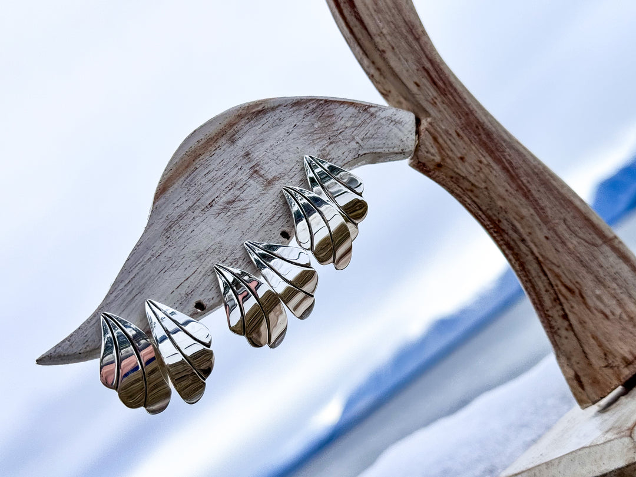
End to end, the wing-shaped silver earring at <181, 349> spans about 2.6 cm.
